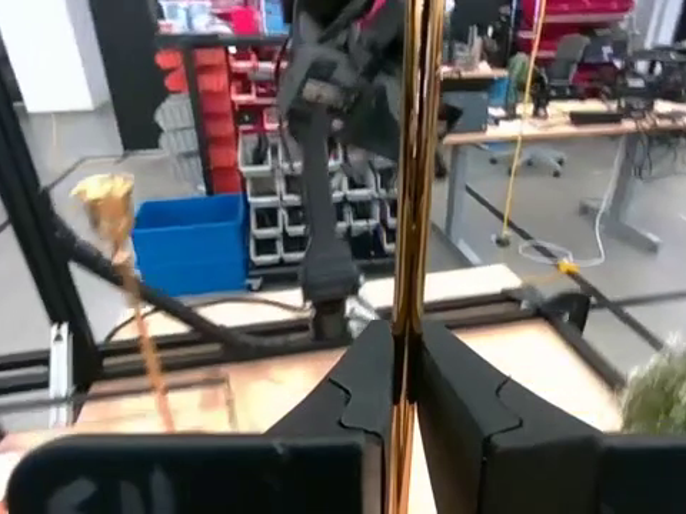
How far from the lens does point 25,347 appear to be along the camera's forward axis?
6.521 feet

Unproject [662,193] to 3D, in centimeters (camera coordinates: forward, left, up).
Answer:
(353.0, -249.3, 49.7)

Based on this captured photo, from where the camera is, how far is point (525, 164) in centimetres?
423.6

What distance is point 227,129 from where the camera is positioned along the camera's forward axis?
8.426 feet

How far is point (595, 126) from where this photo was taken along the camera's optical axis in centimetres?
232.8

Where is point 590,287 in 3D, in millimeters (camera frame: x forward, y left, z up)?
(2409, -1313, -162)

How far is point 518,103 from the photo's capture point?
8.902 ft

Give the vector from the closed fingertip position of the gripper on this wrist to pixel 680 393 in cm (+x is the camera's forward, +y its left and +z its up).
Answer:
(27.7, -27.6, -9.8)

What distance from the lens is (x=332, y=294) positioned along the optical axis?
0.667m

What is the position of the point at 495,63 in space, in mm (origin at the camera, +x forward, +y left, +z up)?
(4463, -1481, 1886)

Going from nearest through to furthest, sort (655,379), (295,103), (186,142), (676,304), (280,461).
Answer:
(280,461), (295,103), (655,379), (676,304), (186,142)

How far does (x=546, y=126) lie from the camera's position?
2330 mm

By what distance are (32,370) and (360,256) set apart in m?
1.837

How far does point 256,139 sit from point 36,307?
134.5 cm

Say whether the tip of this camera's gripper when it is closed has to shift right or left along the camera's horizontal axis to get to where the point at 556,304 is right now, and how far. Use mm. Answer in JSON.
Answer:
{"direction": "right", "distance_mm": 344}

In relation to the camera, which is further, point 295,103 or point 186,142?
point 186,142

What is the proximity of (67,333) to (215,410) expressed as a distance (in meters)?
0.224

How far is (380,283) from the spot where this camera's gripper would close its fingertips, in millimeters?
775

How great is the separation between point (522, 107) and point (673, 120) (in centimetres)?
77.6

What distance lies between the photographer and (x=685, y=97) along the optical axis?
275.3 cm

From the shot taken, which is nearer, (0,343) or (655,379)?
(655,379)

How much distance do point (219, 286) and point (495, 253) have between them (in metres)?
1.619

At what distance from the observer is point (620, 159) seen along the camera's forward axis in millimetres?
2739

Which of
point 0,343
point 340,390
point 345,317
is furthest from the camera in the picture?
point 0,343

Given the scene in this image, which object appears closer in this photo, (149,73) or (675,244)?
(675,244)

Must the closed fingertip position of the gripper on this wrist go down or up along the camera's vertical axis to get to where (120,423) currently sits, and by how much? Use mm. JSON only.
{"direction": "down", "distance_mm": 199}

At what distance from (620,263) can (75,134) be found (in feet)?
16.348
